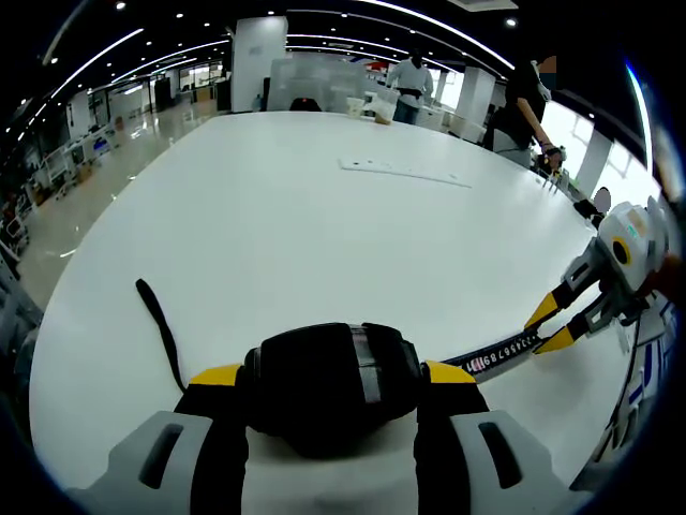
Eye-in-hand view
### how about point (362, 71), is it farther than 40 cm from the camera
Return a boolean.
true

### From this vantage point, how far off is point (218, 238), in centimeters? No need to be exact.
23 cm

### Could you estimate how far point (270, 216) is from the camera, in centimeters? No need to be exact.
27 cm

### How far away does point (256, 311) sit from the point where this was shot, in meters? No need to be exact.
0.18 m

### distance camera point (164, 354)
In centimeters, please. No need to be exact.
13 cm

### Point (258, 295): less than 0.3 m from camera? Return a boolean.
true

